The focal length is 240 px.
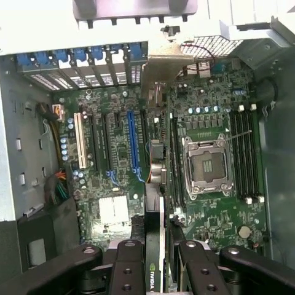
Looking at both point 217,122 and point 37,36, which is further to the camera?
point 217,122

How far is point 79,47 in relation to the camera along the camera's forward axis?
237mm

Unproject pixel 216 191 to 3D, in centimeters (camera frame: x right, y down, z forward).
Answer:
(11.2, 7.1, 39.2)

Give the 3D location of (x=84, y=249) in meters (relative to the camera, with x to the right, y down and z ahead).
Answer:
(-0.026, 0.042, 0.100)

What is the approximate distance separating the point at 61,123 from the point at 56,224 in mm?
166

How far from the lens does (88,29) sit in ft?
0.77

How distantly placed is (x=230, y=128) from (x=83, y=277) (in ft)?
1.16

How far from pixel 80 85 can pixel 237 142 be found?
0.862 ft

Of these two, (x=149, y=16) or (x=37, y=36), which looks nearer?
(x=37, y=36)

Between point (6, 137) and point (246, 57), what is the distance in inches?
12.36

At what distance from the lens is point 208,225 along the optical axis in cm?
39.5

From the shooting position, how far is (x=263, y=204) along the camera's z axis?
399mm

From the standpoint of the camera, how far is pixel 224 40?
293 mm

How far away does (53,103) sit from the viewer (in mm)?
383

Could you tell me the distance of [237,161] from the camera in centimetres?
39.5

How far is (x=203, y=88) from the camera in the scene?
0.39m

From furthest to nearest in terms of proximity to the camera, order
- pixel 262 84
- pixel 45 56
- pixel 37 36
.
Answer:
pixel 262 84, pixel 45 56, pixel 37 36

